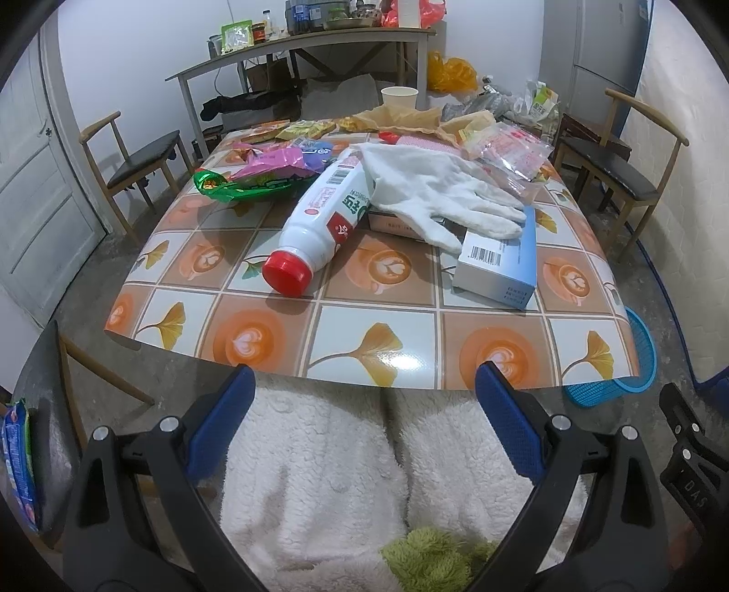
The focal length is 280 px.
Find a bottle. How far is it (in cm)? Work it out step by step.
Location: (327, 212)
Edge pixels: (296, 206), (343, 242)
Size in the image = √((343 − 296)² + (242 − 206)²) = 59 px
Physical size ≈ 5.3 cm
Depth = focal length × physical size / size in the image = 280 × 5.3 / 59 = 25.2 cm
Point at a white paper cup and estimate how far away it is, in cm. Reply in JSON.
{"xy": [393, 95], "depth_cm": 44.2}
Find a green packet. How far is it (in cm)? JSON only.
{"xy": [206, 177], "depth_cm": 31.4}
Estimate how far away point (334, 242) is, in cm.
23.7
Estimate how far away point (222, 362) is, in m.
0.203
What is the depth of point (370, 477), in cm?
17.7
